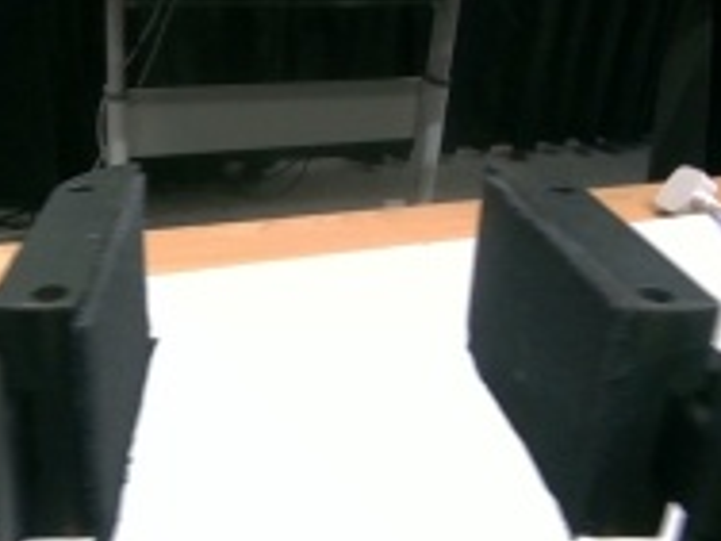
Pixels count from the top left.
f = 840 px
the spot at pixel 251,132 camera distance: 199 cm
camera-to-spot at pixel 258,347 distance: 42 cm
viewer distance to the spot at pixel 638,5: 261 cm
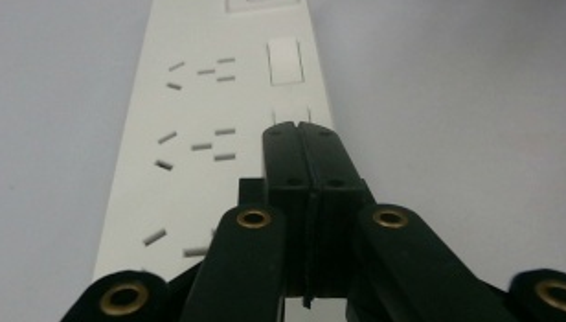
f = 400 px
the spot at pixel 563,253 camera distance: 14 cm
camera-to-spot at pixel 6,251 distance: 16 cm
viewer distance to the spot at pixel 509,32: 22 cm
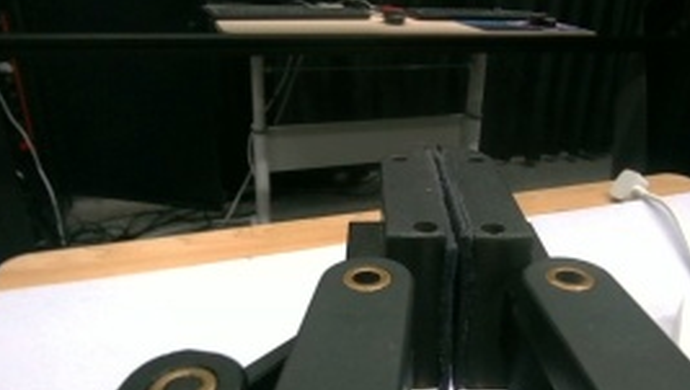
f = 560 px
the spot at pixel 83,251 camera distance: 54 cm
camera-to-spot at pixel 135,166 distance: 214 cm
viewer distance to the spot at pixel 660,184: 68 cm
